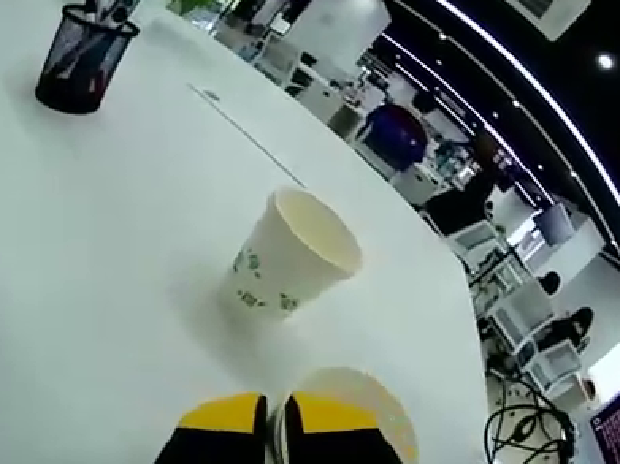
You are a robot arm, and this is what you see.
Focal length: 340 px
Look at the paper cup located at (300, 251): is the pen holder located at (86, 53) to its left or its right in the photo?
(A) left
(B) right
A
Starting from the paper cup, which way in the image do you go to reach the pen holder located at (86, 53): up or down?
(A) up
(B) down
A
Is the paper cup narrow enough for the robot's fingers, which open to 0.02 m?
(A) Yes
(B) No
B
